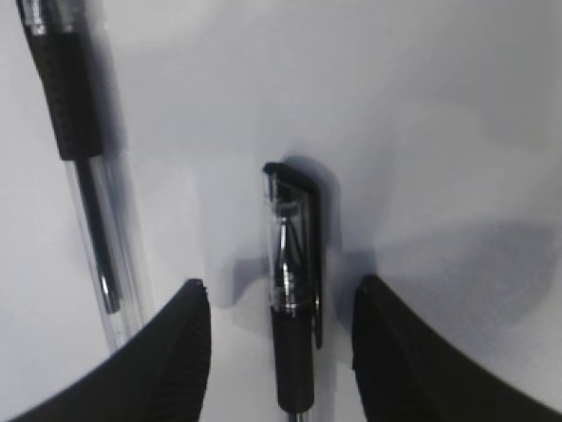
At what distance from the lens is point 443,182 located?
0.350 ft

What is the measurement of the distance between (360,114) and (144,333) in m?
0.07

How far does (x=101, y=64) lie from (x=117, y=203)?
3.7 cm

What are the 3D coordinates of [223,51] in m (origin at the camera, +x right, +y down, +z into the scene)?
(-0.013, -0.037, 0.108)

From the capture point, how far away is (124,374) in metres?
0.08

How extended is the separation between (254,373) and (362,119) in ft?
0.26

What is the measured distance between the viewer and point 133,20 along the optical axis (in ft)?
0.36

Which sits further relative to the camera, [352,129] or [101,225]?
[101,225]

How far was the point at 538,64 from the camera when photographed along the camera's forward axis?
9.4 cm

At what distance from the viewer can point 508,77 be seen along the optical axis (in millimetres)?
96

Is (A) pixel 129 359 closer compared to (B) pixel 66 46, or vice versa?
(A) pixel 129 359

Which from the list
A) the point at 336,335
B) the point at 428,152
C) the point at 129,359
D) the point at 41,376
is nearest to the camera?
the point at 129,359

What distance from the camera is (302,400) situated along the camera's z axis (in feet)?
0.42

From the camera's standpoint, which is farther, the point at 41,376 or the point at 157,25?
the point at 41,376

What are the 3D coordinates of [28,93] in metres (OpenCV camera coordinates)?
(-0.067, -0.031, 0.123)

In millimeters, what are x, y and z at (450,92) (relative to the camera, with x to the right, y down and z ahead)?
(36, -25, 100)

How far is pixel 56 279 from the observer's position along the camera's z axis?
0.14 metres

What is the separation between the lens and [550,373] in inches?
4.63

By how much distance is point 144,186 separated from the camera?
0.13m

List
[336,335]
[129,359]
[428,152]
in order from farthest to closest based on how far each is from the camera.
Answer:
1. [336,335]
2. [428,152]
3. [129,359]

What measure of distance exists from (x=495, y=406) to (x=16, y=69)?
13.0cm

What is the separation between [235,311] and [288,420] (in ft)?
0.12

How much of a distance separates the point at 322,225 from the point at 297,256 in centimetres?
1.0
